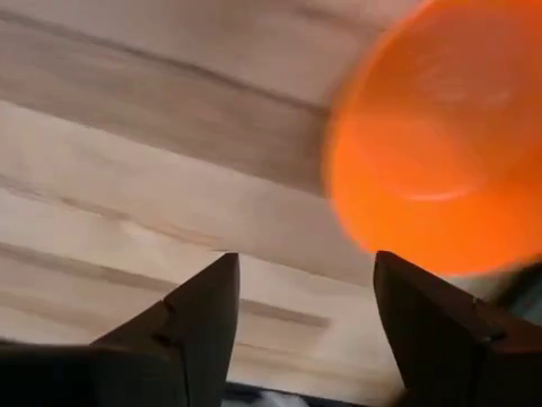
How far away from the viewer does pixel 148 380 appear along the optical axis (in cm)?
4.7

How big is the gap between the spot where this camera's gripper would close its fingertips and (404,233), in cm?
8.9

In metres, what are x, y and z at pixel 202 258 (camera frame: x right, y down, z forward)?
(-0.042, 0.034, 0.229)

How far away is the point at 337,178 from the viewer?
0.16 m

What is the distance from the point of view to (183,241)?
221 millimetres

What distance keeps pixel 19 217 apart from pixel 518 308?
0.31m

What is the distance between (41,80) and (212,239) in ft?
0.38

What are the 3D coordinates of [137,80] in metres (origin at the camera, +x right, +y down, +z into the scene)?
(-0.061, -0.056, 0.168)

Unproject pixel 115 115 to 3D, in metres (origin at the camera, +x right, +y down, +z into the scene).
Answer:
(-0.075, -0.042, 0.177)

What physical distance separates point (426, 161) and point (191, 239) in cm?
13.8

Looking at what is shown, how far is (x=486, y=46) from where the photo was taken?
0.504ft

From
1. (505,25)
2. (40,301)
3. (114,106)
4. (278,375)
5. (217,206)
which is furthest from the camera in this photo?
(278,375)

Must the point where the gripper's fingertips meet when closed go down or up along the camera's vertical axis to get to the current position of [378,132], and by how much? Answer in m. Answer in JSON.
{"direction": "up", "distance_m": 0.052}

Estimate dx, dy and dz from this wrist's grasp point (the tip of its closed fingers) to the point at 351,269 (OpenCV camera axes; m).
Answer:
(0.040, 0.024, 0.127)

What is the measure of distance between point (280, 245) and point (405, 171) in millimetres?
86

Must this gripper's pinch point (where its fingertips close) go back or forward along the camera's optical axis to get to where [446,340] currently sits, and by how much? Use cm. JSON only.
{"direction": "back", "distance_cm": 4.1}

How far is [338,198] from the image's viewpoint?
0.514 ft

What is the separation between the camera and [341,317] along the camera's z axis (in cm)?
26.5

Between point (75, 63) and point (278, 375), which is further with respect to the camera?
point (278, 375)

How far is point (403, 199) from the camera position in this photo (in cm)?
18.7

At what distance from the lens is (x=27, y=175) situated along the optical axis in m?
0.20

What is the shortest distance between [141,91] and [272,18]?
0.07 metres

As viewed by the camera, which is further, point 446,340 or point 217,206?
point 217,206

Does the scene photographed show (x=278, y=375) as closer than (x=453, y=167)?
No

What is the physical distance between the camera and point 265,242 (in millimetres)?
223

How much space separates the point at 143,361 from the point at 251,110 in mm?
145

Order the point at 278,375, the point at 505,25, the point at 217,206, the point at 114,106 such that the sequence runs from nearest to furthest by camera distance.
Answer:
the point at 505,25 < the point at 114,106 < the point at 217,206 < the point at 278,375
